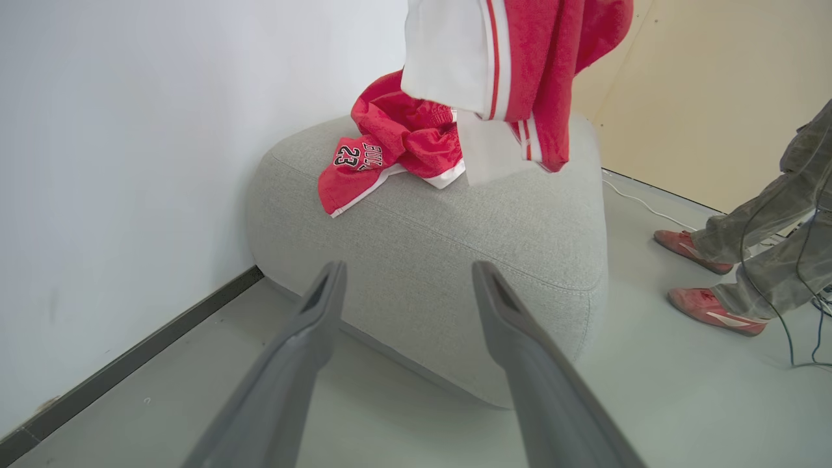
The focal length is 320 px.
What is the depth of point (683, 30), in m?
1.442
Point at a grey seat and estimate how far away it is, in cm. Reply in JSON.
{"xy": [454, 253], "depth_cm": 38.7}
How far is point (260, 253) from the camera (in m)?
0.534
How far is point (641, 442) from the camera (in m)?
0.556
